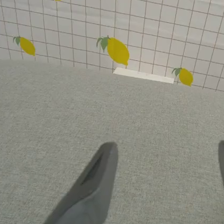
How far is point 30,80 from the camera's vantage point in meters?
0.434

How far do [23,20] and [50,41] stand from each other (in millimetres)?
110

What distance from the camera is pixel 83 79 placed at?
0.443 m

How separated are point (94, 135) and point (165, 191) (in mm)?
112

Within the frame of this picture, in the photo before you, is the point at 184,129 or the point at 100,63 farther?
the point at 100,63

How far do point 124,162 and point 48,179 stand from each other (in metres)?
0.075

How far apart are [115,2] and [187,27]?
249 millimetres

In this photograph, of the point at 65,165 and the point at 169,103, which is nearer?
the point at 65,165

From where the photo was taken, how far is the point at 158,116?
0.352m

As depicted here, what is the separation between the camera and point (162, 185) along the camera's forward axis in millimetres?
250

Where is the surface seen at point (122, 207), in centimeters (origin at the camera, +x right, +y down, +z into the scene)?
(0.9, 8.6, 23.2)

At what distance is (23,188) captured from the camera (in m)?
0.251

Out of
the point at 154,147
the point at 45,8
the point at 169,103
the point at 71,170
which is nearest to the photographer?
the point at 71,170

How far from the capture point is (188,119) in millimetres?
350

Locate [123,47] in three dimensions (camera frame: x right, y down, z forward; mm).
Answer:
(42, -230, 966)

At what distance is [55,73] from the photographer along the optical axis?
0.461 m

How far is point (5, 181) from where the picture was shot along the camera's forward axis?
0.259 meters

